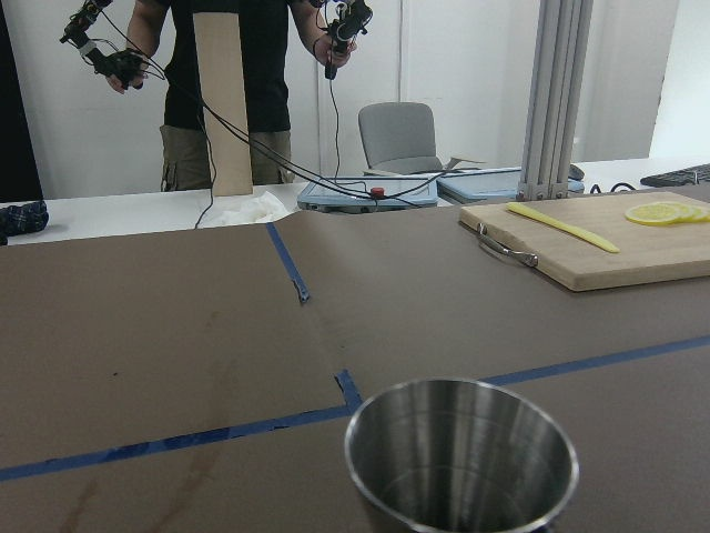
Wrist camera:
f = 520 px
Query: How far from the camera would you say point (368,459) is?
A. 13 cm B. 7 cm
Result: A.
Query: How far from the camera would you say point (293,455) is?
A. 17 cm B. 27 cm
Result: B.
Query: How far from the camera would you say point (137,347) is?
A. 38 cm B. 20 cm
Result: A.
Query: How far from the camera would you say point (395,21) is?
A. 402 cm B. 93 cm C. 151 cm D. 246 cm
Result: D.
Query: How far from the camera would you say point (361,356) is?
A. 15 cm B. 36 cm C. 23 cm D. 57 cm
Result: B.
